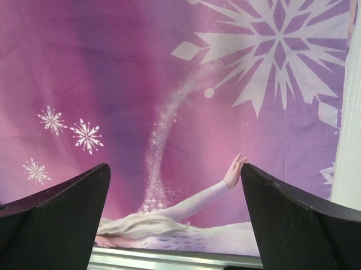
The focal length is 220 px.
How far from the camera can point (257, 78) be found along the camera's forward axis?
198mm

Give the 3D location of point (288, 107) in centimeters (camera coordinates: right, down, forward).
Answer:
(10.0, -2.7, 20.4)

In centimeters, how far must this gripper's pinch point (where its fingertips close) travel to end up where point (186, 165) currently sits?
10.8

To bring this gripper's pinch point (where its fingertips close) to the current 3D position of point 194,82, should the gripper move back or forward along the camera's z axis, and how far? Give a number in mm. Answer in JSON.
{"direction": "forward", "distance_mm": 64}

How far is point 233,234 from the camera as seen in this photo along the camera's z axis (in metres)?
0.290

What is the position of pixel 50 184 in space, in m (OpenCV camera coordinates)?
(-0.186, 0.068, 0.314)

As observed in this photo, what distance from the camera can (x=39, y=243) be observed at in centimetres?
7.4

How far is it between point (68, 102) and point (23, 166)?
13.8 centimetres

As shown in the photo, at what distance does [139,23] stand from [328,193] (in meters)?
0.258

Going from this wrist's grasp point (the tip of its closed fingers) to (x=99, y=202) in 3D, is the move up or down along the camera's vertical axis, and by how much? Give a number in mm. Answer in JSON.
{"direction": "down", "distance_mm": 18}

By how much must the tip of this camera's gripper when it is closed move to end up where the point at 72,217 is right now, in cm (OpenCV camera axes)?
(-4.4, 1.5, -5.3)

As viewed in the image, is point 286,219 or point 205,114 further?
point 205,114

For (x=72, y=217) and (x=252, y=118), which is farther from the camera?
(x=252, y=118)

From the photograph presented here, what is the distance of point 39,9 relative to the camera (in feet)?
0.693

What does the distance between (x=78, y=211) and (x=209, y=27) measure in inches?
6.75

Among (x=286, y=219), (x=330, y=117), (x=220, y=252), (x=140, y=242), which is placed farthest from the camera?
(x=140, y=242)

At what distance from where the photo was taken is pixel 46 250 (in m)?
0.078

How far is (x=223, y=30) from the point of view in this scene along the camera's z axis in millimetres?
187

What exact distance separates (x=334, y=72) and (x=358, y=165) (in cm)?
10.0

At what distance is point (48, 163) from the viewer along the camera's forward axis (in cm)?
29.6

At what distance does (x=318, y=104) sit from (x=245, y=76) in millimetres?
70

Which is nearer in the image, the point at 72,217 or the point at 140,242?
the point at 72,217

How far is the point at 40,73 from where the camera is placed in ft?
0.787

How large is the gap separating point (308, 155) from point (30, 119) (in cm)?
31.9

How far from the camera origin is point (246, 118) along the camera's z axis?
0.217 metres

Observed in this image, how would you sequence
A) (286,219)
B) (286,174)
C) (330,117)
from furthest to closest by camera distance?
1. (286,174)
2. (330,117)
3. (286,219)

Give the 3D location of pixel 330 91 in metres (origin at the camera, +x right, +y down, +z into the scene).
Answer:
(0.131, -0.039, 0.191)
